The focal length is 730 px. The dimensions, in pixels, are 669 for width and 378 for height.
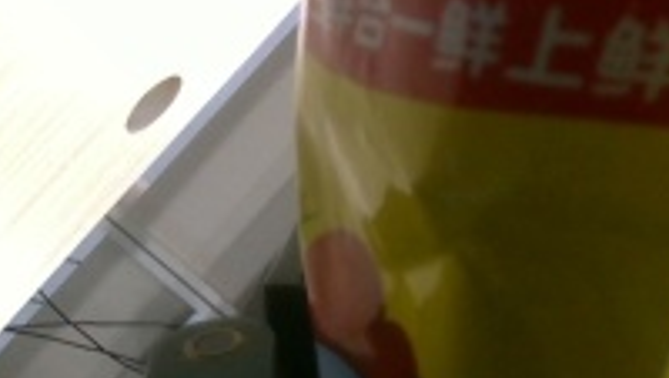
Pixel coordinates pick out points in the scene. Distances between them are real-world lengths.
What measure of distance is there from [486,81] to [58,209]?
0.501 metres

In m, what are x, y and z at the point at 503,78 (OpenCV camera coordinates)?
(0.013, -0.008, 0.052)

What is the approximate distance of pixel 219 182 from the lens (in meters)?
1.863

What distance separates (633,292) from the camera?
0.172 feet

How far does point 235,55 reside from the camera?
57.2 centimetres

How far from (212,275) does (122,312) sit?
21.8 centimetres

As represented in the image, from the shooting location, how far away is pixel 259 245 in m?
1.889

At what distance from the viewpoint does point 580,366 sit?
0.055 meters

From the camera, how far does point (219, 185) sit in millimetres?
1862

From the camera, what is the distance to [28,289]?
22.95 inches

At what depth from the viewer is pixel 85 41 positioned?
38.3 cm

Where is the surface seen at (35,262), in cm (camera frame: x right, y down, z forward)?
(-20.7, 5.2, 55.7)

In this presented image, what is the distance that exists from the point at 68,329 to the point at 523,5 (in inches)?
68.97

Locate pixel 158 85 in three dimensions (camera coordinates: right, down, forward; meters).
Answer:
(-0.111, -0.068, 0.496)

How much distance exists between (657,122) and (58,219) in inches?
20.61

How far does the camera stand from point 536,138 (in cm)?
5.2
